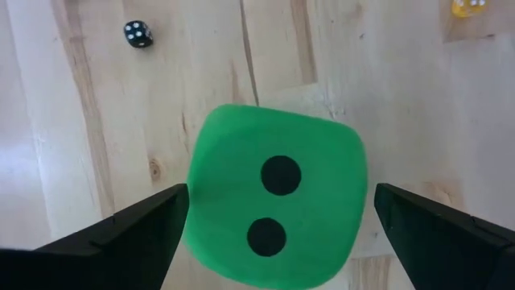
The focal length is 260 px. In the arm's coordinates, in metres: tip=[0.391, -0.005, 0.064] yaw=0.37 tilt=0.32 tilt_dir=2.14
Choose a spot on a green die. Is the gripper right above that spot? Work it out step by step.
Green die: at (273, 207)
Spot straight below the gripper: (283, 192)
Error right in the image ≈ -0.004 m
Error up in the image ≈ -0.005 m
Image right, in the arm's axes = (cos(yaw), sin(yaw)) = (cos(0.37), sin(0.37)) = (0.932, 0.362)
Image up, in the arm's axes = (-sin(yaw), cos(yaw)) = (-0.362, 0.932)
Move = error right * image right + error up * image up = -0.004 * (0.932, 0.362) + (-0.005) * (-0.362, 0.932) = (-0.002, -0.006) m
New position = tip + move = (0.391, -0.005) + (-0.002, -0.006) = (0.389, -0.011) m
Length of the move = sqrt((-0.002)^2 + (-0.006)^2) = 0.006 m
Lined up (within 0.02 m)? 0.006 < 0.02, so yes
